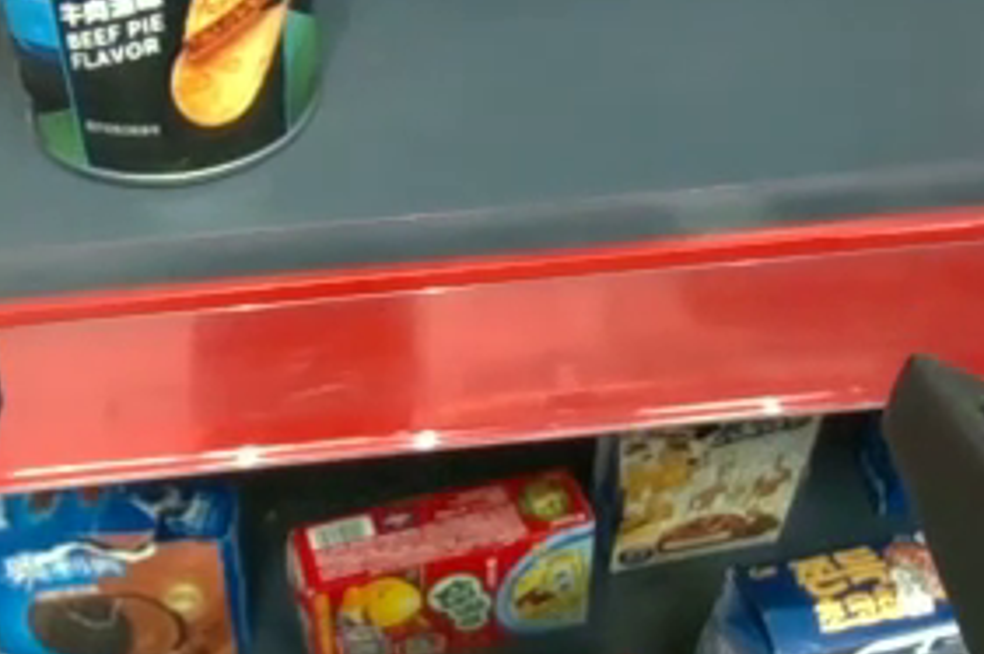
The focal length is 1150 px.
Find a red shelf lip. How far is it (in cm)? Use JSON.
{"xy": [632, 330], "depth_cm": 23.8}
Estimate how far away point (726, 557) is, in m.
0.651
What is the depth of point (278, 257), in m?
0.235
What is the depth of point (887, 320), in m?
0.241
